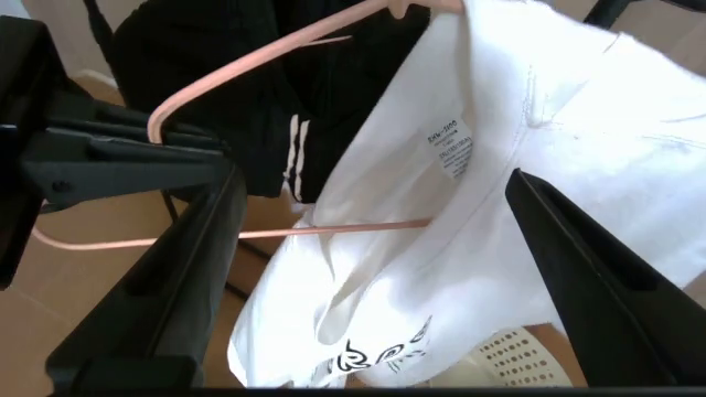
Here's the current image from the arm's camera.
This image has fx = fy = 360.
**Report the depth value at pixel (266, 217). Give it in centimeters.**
Roughly 141.6 centimeters from the viewpoint.

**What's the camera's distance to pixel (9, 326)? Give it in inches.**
Roughly 41.6 inches from the viewpoint.

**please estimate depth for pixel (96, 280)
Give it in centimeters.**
Looks like 118.7 centimeters.

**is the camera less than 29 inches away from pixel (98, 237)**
No.

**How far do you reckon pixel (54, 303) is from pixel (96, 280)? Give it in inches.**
roughly 4.9 inches

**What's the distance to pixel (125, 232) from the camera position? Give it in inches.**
51.5 inches, roughly.

